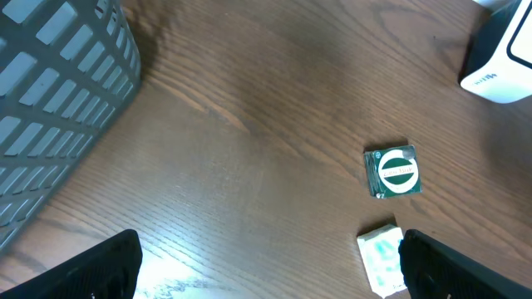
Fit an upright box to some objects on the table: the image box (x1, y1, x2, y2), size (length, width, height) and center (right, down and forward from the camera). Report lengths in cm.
- small green box: [364, 145, 422, 199], [6.5, 6.2, 2.7], [16.5, 3.0, 35.7] cm

